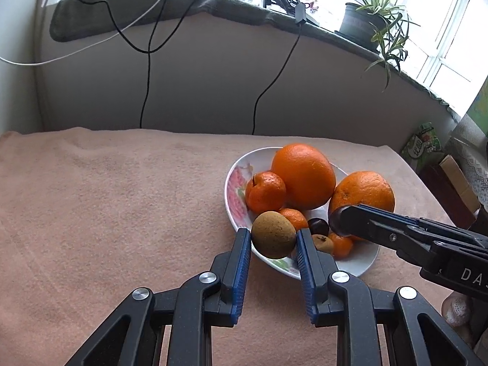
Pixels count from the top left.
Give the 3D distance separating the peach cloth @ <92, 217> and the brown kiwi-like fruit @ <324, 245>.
8.7 inches
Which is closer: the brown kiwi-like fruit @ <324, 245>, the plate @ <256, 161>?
The brown kiwi-like fruit
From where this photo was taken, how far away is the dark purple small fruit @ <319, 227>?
8.4 inches
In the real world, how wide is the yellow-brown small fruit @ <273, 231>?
1.0 inches
